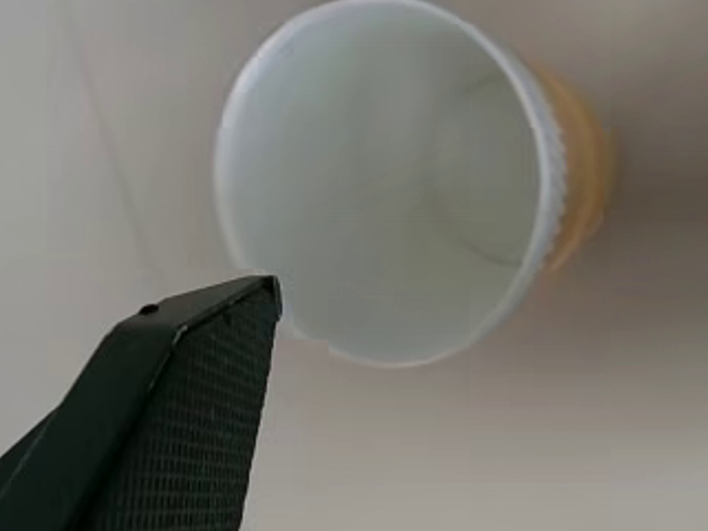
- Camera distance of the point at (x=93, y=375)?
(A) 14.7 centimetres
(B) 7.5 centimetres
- B
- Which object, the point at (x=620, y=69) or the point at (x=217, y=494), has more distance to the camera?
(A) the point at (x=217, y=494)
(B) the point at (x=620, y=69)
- B
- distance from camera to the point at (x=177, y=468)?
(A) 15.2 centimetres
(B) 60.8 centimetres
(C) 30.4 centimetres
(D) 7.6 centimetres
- D
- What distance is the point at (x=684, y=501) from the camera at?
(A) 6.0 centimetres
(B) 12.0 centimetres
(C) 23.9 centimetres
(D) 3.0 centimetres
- C
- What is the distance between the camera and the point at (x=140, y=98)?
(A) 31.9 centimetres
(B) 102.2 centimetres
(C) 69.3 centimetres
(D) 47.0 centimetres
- A
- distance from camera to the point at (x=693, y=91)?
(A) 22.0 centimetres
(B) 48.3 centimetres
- A
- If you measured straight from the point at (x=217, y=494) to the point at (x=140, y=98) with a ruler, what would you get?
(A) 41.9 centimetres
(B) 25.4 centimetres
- B
